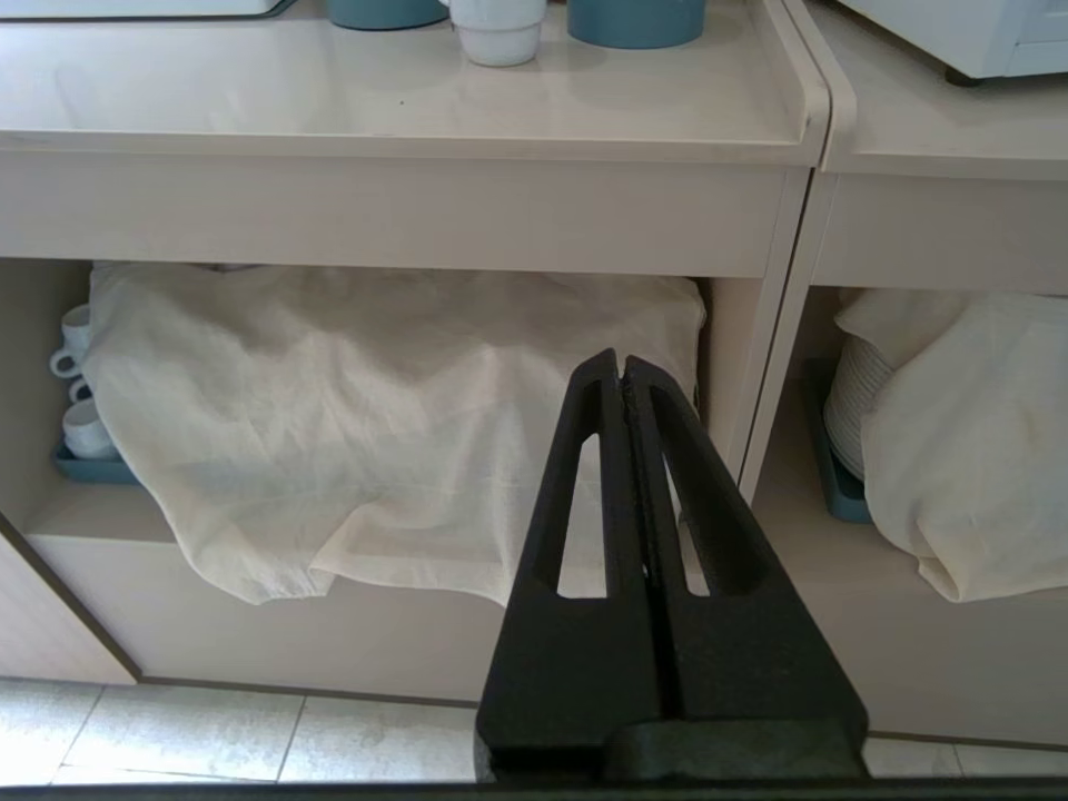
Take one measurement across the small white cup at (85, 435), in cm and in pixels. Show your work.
Actual span ≈ 7.0 cm
Edges: (72, 406), (96, 459)
Span in the image = √((96 - 72)² + (459 - 406)²) = 58 px
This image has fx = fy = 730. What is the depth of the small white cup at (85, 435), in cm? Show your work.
Depth = focal length · actual span / span in the image = 730 · 7.0 / 58 = 88.1 cm
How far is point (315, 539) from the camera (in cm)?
82.2
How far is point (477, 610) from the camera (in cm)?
86.5
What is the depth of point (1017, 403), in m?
0.69
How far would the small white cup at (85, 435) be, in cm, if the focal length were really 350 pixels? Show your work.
Depth = focal length · actual span / span in the image = 350 · 7.0 / 58 = 42.2 cm
